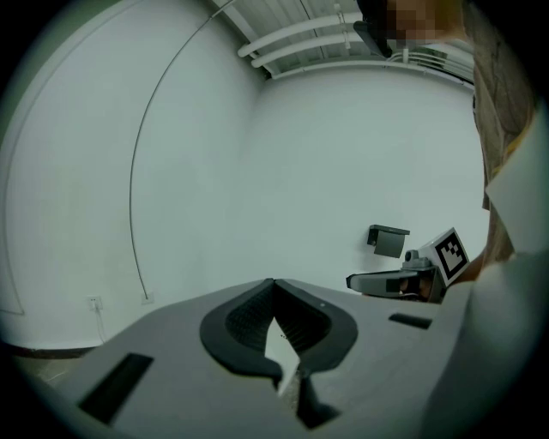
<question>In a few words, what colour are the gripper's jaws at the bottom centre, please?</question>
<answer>They are black.</answer>
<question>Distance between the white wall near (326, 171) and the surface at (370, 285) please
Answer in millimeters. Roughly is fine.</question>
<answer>About 743 mm</answer>
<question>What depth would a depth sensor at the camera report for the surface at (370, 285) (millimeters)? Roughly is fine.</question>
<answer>About 164 mm</answer>
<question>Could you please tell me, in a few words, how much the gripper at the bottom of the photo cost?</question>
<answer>Sorry, the photo can't show that.</answer>
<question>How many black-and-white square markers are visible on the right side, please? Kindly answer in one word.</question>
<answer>One</answer>
